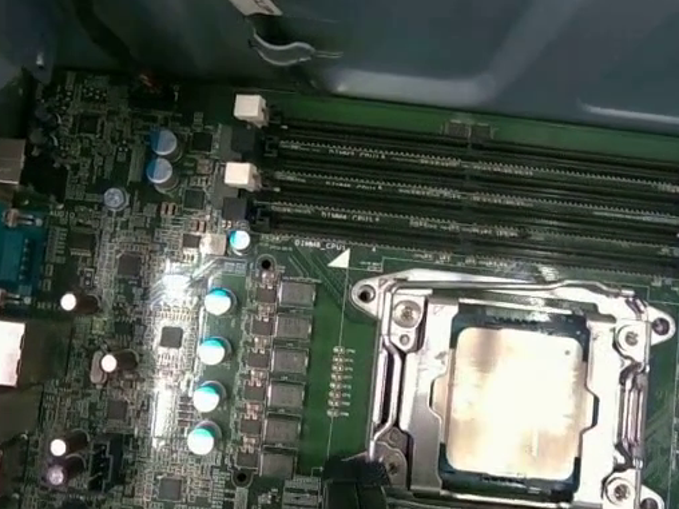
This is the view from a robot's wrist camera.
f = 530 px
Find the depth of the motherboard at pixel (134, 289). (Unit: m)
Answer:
0.165
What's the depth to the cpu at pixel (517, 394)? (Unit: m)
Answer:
0.159
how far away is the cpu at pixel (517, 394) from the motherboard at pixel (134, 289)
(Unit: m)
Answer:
0.123
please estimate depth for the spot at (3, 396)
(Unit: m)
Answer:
0.137
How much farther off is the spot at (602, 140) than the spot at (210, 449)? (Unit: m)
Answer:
0.025
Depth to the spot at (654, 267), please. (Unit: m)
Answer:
0.171
